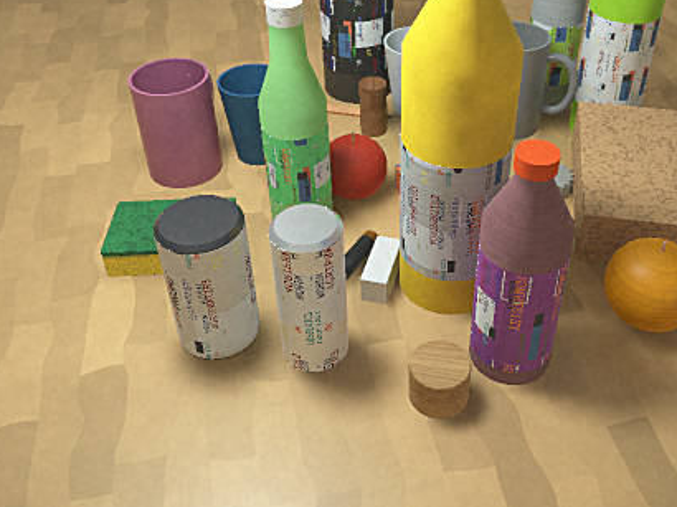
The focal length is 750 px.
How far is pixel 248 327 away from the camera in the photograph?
61.7 centimetres

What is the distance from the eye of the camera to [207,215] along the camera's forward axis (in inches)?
22.32

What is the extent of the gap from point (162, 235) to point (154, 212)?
173mm

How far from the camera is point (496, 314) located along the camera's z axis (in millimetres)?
547

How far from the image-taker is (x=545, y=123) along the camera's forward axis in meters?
0.861

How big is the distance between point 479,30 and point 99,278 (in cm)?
41.3

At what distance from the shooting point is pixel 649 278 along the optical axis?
1.891 ft

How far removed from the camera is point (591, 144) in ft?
2.395

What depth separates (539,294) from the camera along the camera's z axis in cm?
52.3

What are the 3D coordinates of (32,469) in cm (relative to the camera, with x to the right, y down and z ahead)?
(-21.1, 14.8, 56.2)

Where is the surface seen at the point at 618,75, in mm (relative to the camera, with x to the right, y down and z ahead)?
(298, -189, 762)

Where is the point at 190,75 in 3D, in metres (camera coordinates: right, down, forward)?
(-0.154, -0.187, 0.785)

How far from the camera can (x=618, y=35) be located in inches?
28.87

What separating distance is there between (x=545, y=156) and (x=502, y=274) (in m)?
0.091

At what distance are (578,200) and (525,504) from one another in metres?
0.305

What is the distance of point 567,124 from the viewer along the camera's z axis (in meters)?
0.857
